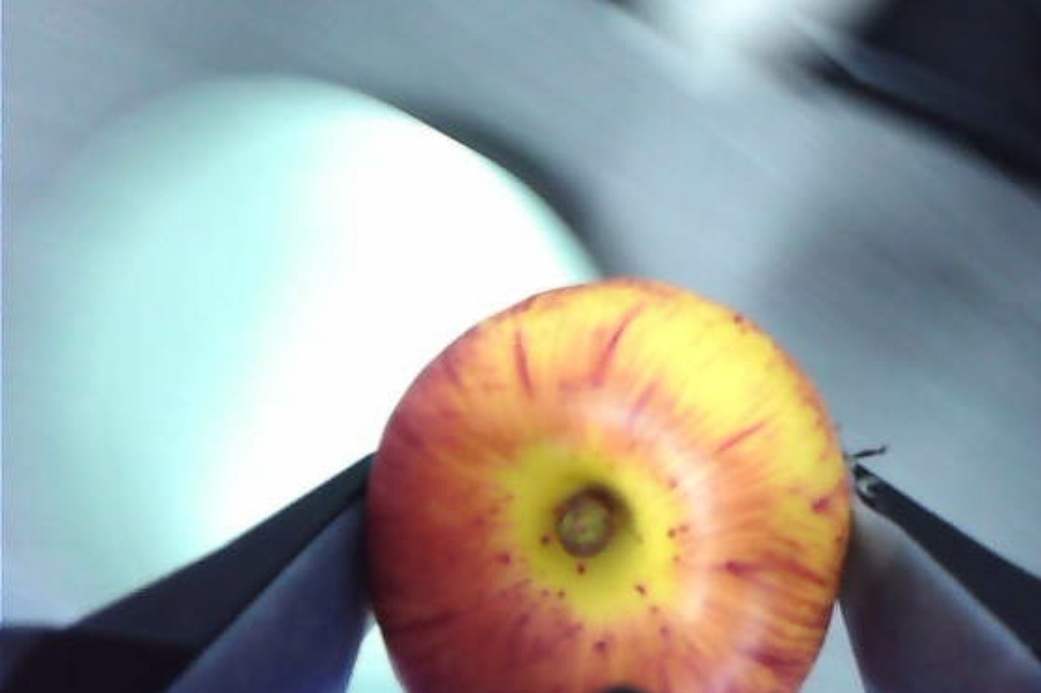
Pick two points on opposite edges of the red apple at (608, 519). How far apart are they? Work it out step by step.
Actual size ≈ 6.9 cm
Edge pixels: (369, 525), (848, 514)
Size in the image = √((848 - 369)² + (525 - 514)²) = 479 px
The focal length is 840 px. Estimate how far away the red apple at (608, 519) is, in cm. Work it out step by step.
Depth = focal length · actual size / size in the image = 840 · 6.9 / 479 = 12.1 cm
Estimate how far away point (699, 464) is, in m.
0.113
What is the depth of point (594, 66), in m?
0.287
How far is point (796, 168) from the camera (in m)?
0.273
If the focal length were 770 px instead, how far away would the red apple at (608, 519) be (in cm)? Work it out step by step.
Depth = focal length · actual size / size in the image = 770 · 6.9 / 479 = 11.1 cm
